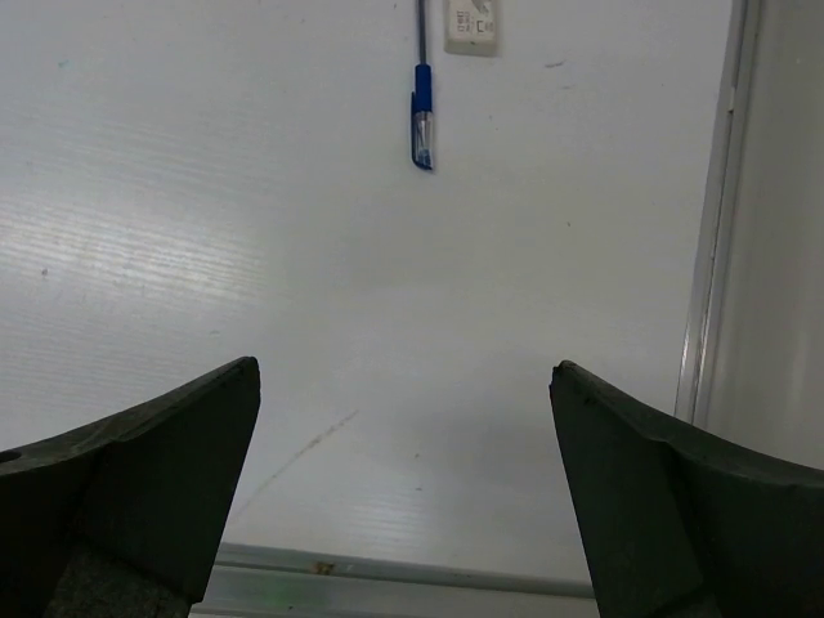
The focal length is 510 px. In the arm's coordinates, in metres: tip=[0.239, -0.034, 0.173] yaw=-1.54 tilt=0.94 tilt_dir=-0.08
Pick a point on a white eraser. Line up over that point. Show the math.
White eraser: pixel (470, 19)
Where the gripper would land: (375, 353)
Offset right in the image ≈ 0.054 m
Offset up in the image ≈ 0.205 m
Image right, in the arm's axes = (cos(yaw), sin(yaw)) = (cos(-1.54), sin(-1.54)) = (0.031, -1.000)
Image up, in the arm's axes = (-sin(yaw), cos(yaw)) = (1.000, 0.031)
Move = offset right × image right + offset up × image up = 0.054 × (0.031, -1.000) + 0.205 × (1.000, 0.031) = (0.207, -0.048) m
Goal = tip + move = (0.239, -0.034) + (0.207, -0.048) = (0.446, -0.082) m
Length of the move = √(0.207² + (-0.048)²) = 0.212 m
Lined up before moving (within 0.02 m)? 0.212 ≥ 0.02, so no
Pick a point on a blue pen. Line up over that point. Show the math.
Blue pen: pixel (421, 97)
Where the gripper would land: (375, 353)
Offset right in the image ≈ 0.026 m
Offset up in the image ≈ 0.159 m
Image right, in the arm's axes = (cos(yaw), sin(yaw)) = (cos(-1.54), sin(-1.54)) = (0.031, -1.000)
Image up, in the arm's axes = (-sin(yaw), cos(yaw)) = (1.000, 0.031)
Move = offset right × image right + offset up × image up = 0.026 × (0.031, -1.000) + 0.159 × (1.000, 0.031) = (0.160, -0.021) m
Goal = tip + move = (0.239, -0.034) + (0.160, -0.021) = (0.399, -0.055) m
Length of the move = √(0.160² + (-0.021)²) = 0.161 m
Lined up before moving (within 0.02 m)? 0.161 ≥ 0.02, so no
